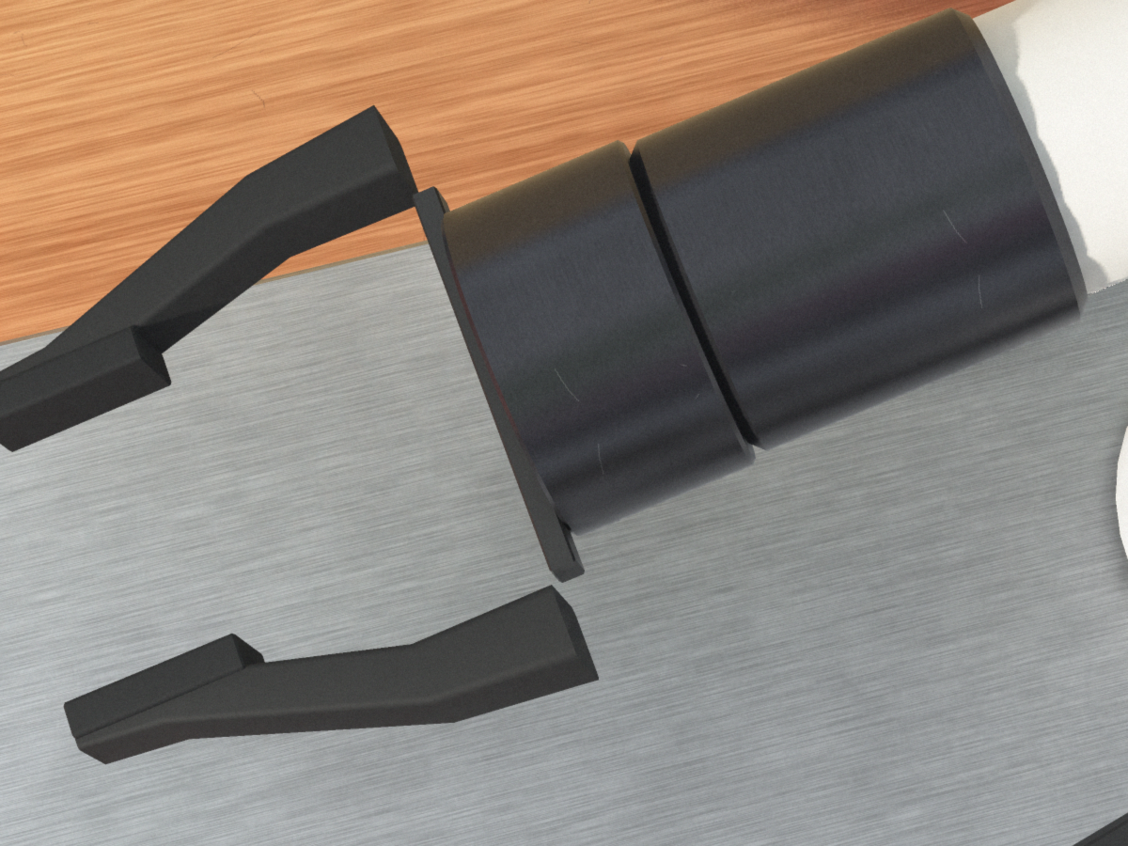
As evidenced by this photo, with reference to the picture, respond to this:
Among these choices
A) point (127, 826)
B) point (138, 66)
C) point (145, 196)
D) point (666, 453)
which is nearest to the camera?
point (666, 453)

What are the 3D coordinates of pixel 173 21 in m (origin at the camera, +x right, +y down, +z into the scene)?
(-0.136, -0.140, 1.137)

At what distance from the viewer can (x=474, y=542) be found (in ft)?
2.691

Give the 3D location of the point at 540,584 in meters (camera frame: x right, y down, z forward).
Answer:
(-0.006, 0.040, 0.817)

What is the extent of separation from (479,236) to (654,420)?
54 millimetres

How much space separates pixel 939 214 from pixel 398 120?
1.999 feet

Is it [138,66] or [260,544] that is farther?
[138,66]

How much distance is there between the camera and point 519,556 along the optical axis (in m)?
0.819

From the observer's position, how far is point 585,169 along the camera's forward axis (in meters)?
0.691

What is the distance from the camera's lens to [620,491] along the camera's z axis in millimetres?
690

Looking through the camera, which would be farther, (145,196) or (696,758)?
(145,196)

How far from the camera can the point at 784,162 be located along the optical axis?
0.674m

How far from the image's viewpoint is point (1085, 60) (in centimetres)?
67.1

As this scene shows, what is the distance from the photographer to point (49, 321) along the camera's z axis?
1.345 m

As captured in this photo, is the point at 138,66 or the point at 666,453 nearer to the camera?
the point at 666,453

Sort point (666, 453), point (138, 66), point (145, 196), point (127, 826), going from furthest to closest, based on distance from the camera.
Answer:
point (145, 196) → point (138, 66) → point (127, 826) → point (666, 453)

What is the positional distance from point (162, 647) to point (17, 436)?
0.310 ft

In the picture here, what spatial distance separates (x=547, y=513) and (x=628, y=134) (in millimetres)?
642

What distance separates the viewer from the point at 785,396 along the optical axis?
0.682 m

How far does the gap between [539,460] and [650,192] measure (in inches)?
2.38

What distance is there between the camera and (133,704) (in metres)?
0.697

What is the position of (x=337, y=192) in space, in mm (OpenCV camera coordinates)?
(-50, -51, 721)

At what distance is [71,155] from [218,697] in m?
0.551
